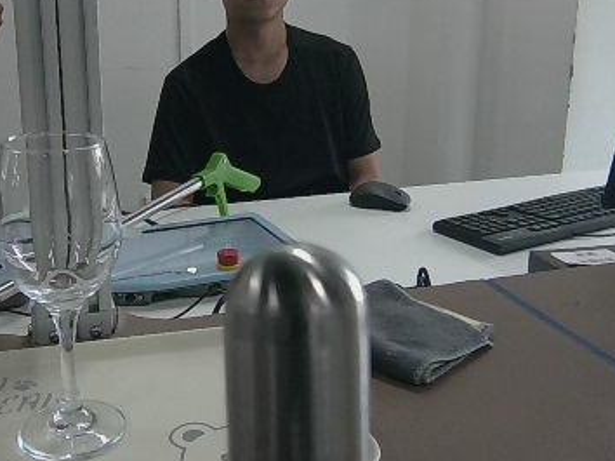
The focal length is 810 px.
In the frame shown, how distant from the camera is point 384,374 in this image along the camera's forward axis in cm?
62.5

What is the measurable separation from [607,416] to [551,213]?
0.817 meters

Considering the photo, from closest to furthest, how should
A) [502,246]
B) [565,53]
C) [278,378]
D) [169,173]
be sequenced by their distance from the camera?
[278,378] → [502,246] → [169,173] → [565,53]

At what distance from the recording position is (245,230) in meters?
1.207

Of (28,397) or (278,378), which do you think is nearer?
(278,378)

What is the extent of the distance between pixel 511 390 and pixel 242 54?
3.958 ft

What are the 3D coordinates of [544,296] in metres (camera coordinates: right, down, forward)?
(0.222, 0.061, 0.786)

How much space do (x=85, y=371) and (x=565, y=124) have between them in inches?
78.12

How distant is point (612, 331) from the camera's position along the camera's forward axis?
2.333ft

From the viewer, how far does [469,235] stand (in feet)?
4.111

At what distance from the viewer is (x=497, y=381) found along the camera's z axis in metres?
0.620

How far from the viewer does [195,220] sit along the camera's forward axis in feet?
4.051

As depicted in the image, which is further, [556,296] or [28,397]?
[556,296]

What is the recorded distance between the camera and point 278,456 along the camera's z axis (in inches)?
4.76

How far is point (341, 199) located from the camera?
149.1 cm

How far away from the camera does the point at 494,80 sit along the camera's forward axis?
100.54 inches

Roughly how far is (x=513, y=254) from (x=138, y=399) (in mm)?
768

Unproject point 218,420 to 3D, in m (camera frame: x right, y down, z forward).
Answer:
(-0.061, 0.128, 0.552)

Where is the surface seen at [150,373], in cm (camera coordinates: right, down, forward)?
(-11.9, 10.8, 61.1)

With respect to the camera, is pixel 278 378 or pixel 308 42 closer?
pixel 278 378

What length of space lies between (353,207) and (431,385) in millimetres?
832

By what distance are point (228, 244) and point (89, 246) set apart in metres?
0.676

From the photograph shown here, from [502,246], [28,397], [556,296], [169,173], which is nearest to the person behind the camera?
[28,397]
